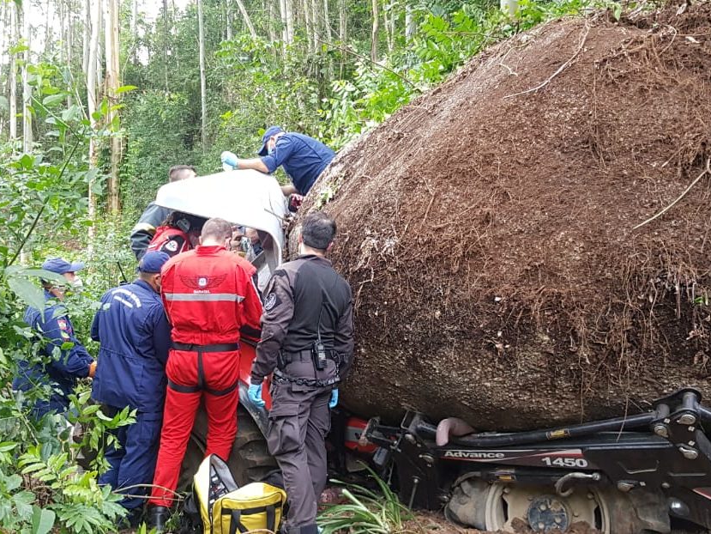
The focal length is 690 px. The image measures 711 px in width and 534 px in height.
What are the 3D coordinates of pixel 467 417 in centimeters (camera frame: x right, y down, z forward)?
(61, 81, 371)

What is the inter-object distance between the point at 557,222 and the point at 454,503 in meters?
1.76

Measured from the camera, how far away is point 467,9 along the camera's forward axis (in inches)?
317

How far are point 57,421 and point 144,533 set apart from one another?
0.77 meters

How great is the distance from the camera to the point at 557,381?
336cm

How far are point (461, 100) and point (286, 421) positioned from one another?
229 cm

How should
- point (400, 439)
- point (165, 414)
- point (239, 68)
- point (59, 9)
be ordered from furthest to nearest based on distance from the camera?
1. point (59, 9)
2. point (239, 68)
3. point (165, 414)
4. point (400, 439)

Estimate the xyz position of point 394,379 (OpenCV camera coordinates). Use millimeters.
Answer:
(223, 630, 3885)

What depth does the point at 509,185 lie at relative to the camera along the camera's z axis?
12.1 ft

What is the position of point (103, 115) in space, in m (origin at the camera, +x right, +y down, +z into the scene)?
(-1.20, -0.72, 3.35)

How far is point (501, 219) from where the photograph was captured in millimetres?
3593

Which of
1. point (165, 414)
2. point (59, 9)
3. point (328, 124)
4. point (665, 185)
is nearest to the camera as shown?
point (665, 185)

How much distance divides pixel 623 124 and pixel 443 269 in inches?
47.9

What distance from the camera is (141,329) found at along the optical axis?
481cm

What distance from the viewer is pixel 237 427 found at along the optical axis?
4752mm

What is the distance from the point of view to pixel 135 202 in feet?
69.4

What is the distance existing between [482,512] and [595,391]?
1.11 metres

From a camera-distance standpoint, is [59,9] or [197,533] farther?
[59,9]

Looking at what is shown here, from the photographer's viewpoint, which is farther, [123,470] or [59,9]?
[59,9]

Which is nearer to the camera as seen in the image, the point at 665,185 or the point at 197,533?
the point at 665,185

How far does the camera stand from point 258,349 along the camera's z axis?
408cm

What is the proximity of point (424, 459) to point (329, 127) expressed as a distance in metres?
7.00

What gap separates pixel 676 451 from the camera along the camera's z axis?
309 centimetres
